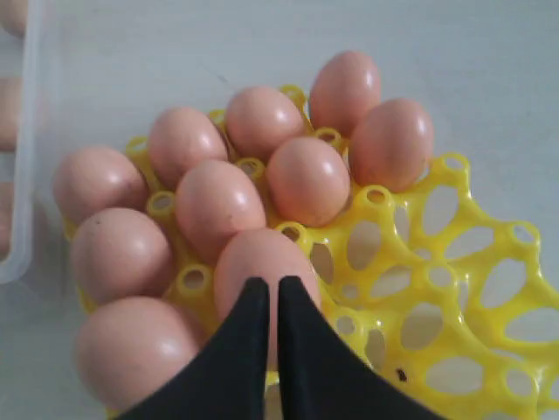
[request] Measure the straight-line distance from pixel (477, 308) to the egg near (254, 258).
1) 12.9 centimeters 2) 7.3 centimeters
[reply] 1
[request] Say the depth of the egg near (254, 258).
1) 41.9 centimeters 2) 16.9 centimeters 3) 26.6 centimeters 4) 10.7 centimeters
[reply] 2
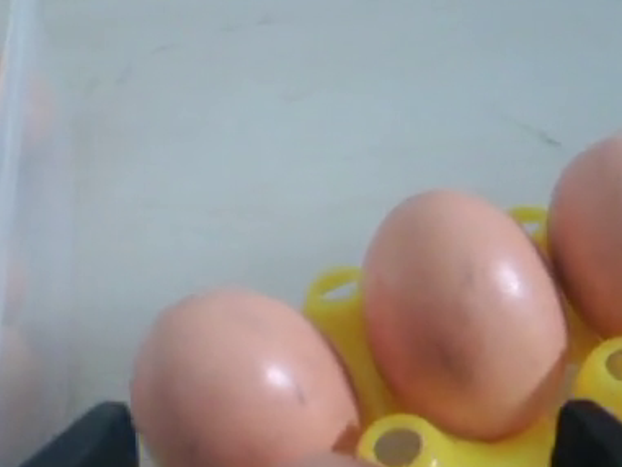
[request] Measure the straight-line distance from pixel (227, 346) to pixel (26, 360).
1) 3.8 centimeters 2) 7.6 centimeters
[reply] 2
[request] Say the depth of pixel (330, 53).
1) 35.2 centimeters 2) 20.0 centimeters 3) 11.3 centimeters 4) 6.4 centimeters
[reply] 1
